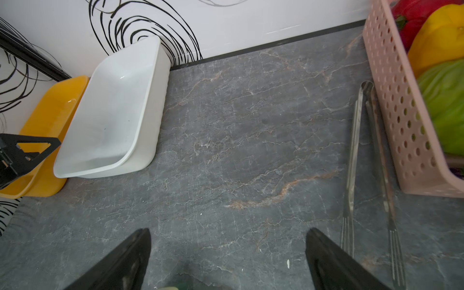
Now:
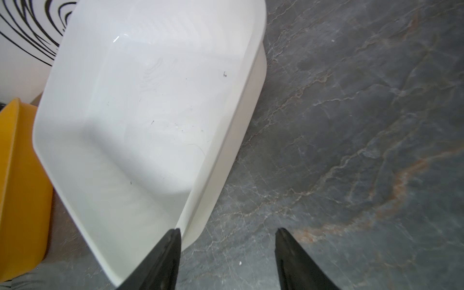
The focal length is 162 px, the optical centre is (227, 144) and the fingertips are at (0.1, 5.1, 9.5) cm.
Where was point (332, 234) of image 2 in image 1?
[250, 206]
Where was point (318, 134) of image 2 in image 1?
[260, 157]
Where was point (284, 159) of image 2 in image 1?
[241, 164]
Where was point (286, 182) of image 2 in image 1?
[238, 176]
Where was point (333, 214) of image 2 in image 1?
[254, 197]
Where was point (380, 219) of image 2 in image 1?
[273, 203]
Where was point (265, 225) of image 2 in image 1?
[220, 196]
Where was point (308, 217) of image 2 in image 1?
[243, 196]
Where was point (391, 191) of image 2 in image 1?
[281, 191]
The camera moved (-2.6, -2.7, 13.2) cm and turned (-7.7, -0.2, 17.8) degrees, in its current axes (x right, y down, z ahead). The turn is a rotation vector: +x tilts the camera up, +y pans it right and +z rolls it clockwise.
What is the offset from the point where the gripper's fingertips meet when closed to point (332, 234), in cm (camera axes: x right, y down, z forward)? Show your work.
Same point in image 1: (250, 206)
Lens distortion: small
Corrected for the turn = (250, 206) rotated by (7.7, 0.2, -17.8) degrees = (264, 173)
Shift in x = 264 - 332 = -68 px
Pixels from centre = 264 - 227 = 37 px
Depth = (focal length · move right - pixels from centre · move ahead) / shift = (162 · (-2.6) - 37 · 13.2) / (-68) = (-421.2 - 488.4) / (-68) = -909.6 / (-68) = 13.4 cm
Right of the camera ≈ 8.8 cm
Down from the camera ≈ 7.0 cm
From the fingertips = (right, down, depth) - fingertips = (8.8, 7.0, 13.4) - (0.1, 5.1, 9.5) = (8.7, 1.9, 3.9) cm
Would the fingertips close on that exact spot? no
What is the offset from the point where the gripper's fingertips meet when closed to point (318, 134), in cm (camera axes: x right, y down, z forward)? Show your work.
Same point in image 1: (260, 157)
Lens distortion: small
Corrected for the turn = (260, 157) rotated by (7.7, 0.2, -17.8) degrees = (260, 125)
Shift in x = 260 - 318 = -58 px
Pixels from centre = 260 - 227 = 33 px
Depth = (focal length · move right - pixels from centre · move ahead) / shift = (162 · (-2.6) - 33 · 13.2) / (-58) = (-421.2 - 435.6) / (-58) = -856.8 / (-58) = 14.8 cm
Right of the camera = (x - centre x) · depth / focal length = (318 - 227) · 14.8 / 162 = 8.3 cm
Down from the camera = (y - centre y) · depth / focal length = (134 - 144) · 14.8 / 162 = -0.9 cm
From the fingertips = (right, down, depth) - fingertips = (8.3, -0.9, 14.8) - (0.1, 5.1, 9.5) = (8.2, -6.0, 5.3) cm
Would the fingertips close on that exact spot? no
